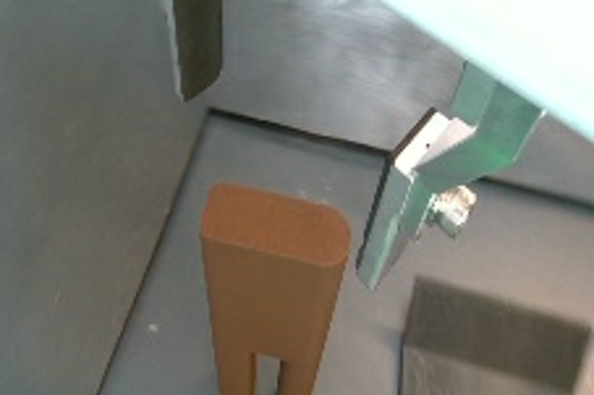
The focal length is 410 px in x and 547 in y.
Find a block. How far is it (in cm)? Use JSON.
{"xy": [273, 265], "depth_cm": 17.2}
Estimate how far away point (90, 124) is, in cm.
31.4
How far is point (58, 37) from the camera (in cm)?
30.6
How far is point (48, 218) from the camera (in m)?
0.279
